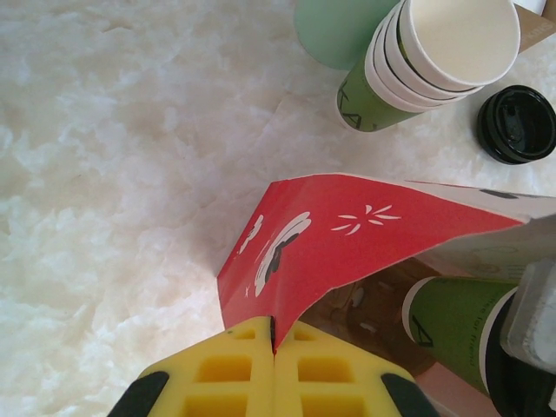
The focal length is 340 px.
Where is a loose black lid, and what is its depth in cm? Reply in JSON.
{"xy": [517, 124], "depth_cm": 40.1}
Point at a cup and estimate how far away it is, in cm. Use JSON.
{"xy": [456, 327], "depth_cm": 20.5}
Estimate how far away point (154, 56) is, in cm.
33.8
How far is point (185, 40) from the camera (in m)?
0.35
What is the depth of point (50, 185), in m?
0.31
